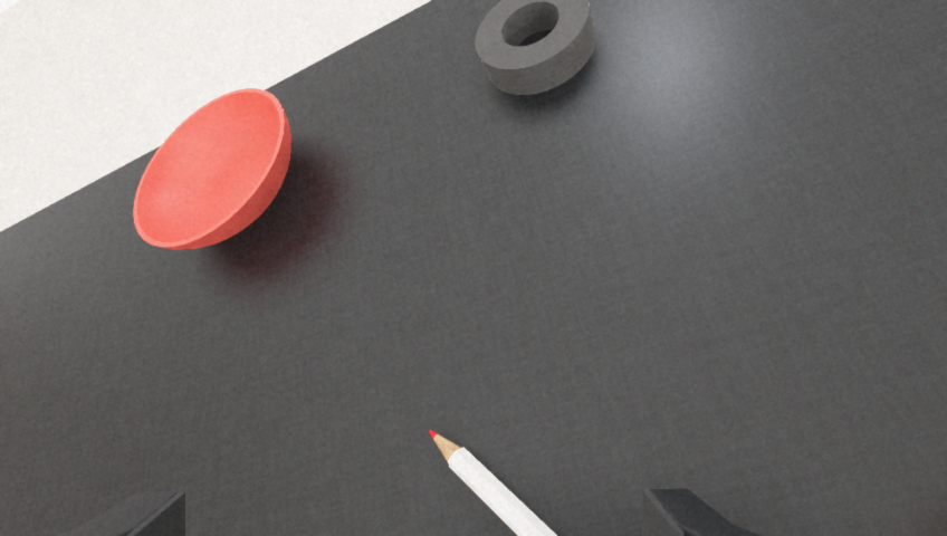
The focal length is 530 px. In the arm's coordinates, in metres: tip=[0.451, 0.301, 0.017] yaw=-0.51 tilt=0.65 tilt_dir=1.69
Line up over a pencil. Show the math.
Pencil: at (491, 490)
Going straight down, the gripper lands at: (515, 527)
Gap right in the image ≈ -0.009 m
Gap up in the image ≈ 0.012 m
Image right, in the arm's axes = (cos(yaw), sin(yaw)) = (cos(-0.51), sin(-0.51)) = (0.873, -0.488)
Image up, in the arm's axes = (-sin(yaw), cos(yaw)) = (0.488, 0.873)
Move = gap right × image right + gap up × image up = -0.009 × (0.873, -0.488) + 0.012 × (0.488, 0.873) = (-0.002, 0.015) m
Goal = tip + move = (0.451, 0.301) + (-0.002, 0.015) = (0.449, 0.316) m
Length of the move = √((-0.002)² + 0.015²) = 0.015 m
Lined up to begin with (within 0.02 m)? 0.015 < 0.02, so yes
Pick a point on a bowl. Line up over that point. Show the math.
Bowl: at (214, 172)
Going straight down, the gripper lands at: (515, 527)
Gap right in the image ≈ -0.207 m
Gap up in the image ≈ 0.223 m
Image right, in the arm's axes = (cos(yaw), sin(yaw)) = (cos(-0.51), sin(-0.51)) = (0.873, -0.488)
Image up, in the arm's axes = (-sin(yaw), cos(yaw)) = (0.488, 0.873)
Move = gap right × image right + gap up × image up = -0.207 × (0.873, -0.488) + 0.223 × (0.488, 0.873) = (-0.072, 0.296) m
Goal = tip + move = (0.451, 0.301) + (-0.072, 0.296) = (0.379, 0.597) m
Length of the move = √((-0.072)² + 0.296²) = 0.305 m
Lined up to begin with (within 0.02 m)? 0.305 ≥ 0.02, so no
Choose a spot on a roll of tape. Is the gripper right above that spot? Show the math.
Roll of tape: at (541, 57)
Going straight down, the gripper lands at: (515, 527)
Gap right in the image ≈ 0.027 m
Gap up in the image ≈ 0.212 m
Image right, in the arm's axes = (cos(yaw), sin(yaw)) = (cos(-0.51), sin(-0.51)) = (0.873, -0.488)
Image up, in the arm's axes = (-sin(yaw), cos(yaw)) = (0.488, 0.873)
Move = gap right × image right + gap up × image up = 0.027 × (0.873, -0.488) + 0.212 × (0.488, 0.873) = (0.127, 0.172) m
Goal = tip + move = (0.451, 0.301) + (0.127, 0.172) = (0.578, 0.473) m
Length of the move = √(0.127² + 0.172²) = 0.214 m
Lined up (within 0.02 m)? 0.214 ≥ 0.02, so no
